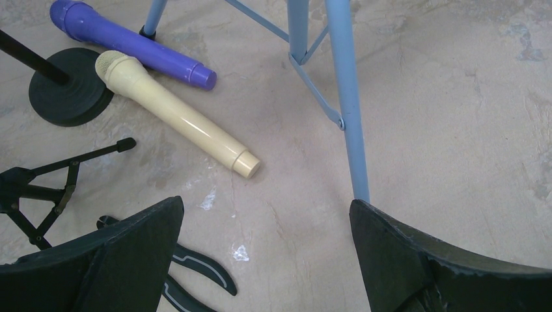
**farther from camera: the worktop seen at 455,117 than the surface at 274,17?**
no

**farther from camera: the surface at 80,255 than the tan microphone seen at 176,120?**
no

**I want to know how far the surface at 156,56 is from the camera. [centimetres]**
Its depth is about 34.5 centimetres.

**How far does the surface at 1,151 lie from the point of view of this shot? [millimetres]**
Roughly 358 millimetres.

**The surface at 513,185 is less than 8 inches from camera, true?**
no

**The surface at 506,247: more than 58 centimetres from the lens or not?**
no

